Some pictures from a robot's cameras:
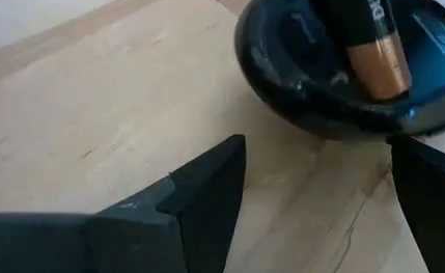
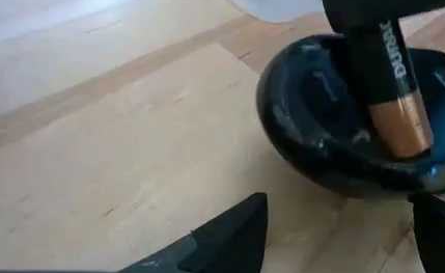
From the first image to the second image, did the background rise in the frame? no
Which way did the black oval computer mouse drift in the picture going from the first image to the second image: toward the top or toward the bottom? toward the bottom
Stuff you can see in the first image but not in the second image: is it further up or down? down
